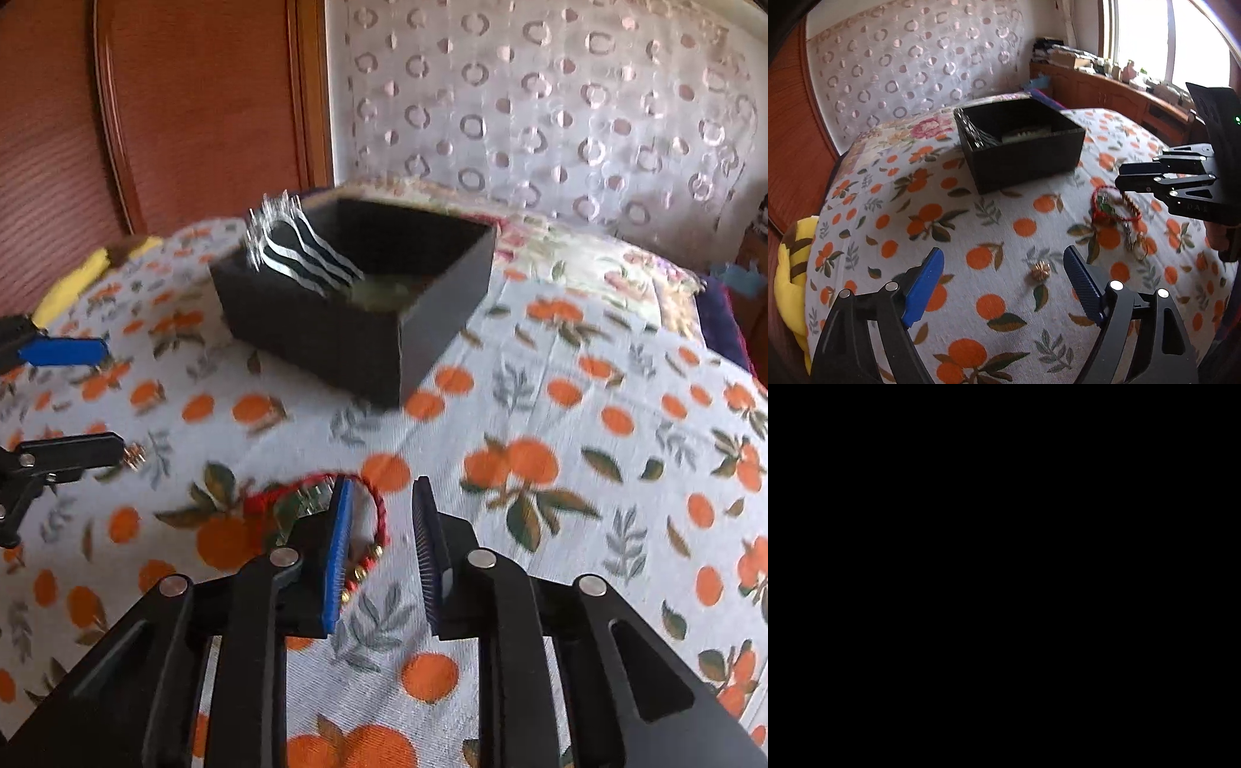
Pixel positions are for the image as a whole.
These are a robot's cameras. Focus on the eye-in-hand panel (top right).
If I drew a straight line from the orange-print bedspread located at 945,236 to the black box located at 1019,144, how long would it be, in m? They're about 0.109m apart.
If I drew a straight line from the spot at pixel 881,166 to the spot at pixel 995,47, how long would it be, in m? They're about 2.020m apart.
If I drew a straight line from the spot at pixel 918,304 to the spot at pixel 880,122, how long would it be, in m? They're about 2.165m apart.
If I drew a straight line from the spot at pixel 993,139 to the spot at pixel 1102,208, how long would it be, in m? They're about 0.160m apart.
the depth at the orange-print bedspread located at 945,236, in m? It's roughly 0.161m from the lens.
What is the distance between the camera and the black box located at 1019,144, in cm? 16.0cm from the camera.
